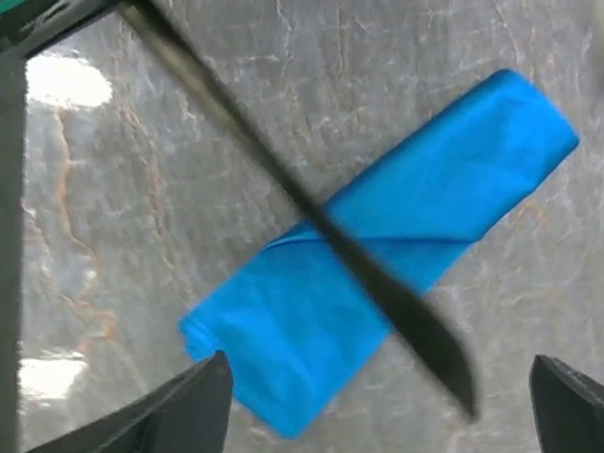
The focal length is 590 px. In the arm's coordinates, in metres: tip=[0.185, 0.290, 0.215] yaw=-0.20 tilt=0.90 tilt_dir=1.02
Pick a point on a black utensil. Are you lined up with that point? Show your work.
Black utensil: pixel (362, 270)
Where the gripper would land, going straight down: (246, 322)
Error right in the image ≈ 0.002 m
Error up in the image ≈ 0.027 m
Image right, in the arm's axes = (cos(yaw), sin(yaw)) = (cos(-0.20), sin(-0.20)) = (0.980, -0.199)
Image up, in the arm's axes = (-sin(yaw), cos(yaw)) = (0.199, 0.980)
Move = error right × image right + error up × image up = 0.002 × (0.980, -0.199) + 0.027 × (0.199, 0.980) = (0.007, 0.026) m
New position = tip + move = (0.185, 0.290) + (0.007, 0.026) = (0.192, 0.316) m
Length of the move = √(0.007² + 0.026²) = 0.027 m
Lined up (within 0.02 m)? 0.027 ≥ 0.02, so no
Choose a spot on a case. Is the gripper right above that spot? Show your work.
Case: pixel (405, 240)
Where the gripper would land, going straight down: (246, 322)
Error right in the image ≈ 0.095 m
Error up in the image ≈ 0.046 m
Image right, in the arm's axes = (cos(yaw), sin(yaw)) = (cos(-0.20), sin(-0.20)) = (0.980, -0.199)
Image up, in the arm's axes = (-sin(yaw), cos(yaw)) = (0.199, 0.980)
Move = error right × image right + error up × image up = 0.095 × (0.980, -0.199) + 0.046 × (0.199, 0.980) = (0.102, 0.026) m
New position = tip + move = (0.185, 0.290) + (0.102, 0.026) = (0.287, 0.316) m
Length of the move = √(0.102² + 0.026²) = 0.105 m
Lined up (within 0.02 m)? 0.105 ≥ 0.02, so no
